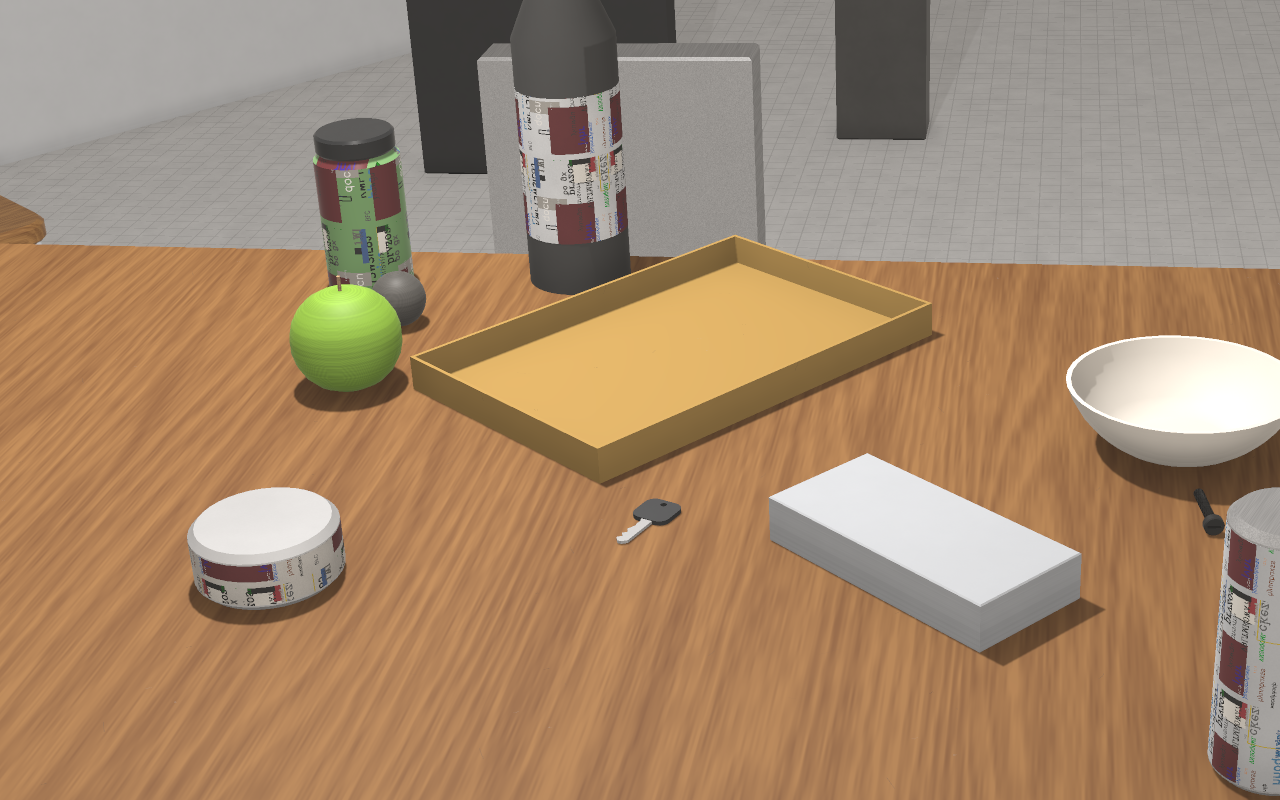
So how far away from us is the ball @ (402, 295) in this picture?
1.42 m

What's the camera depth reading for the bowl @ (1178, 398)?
1.25 m

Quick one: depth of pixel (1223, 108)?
4.17 m

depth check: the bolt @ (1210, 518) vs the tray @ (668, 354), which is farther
The tray

